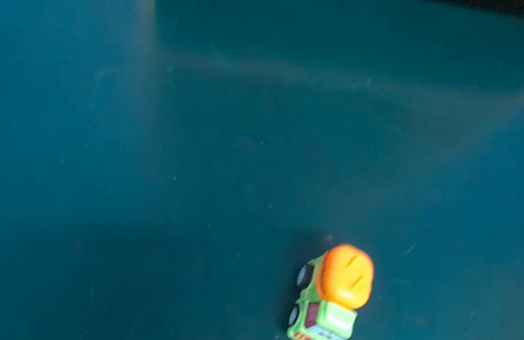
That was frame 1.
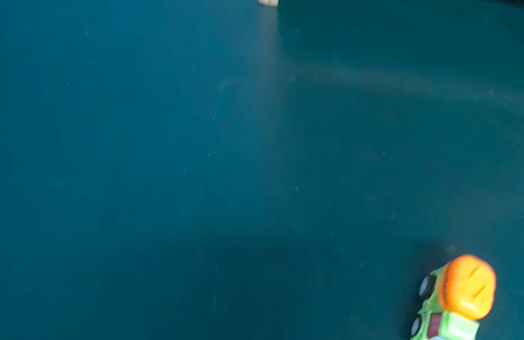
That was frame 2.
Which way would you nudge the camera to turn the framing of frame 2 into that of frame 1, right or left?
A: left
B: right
B
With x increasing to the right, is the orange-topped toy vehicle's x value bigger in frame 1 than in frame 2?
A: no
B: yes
A
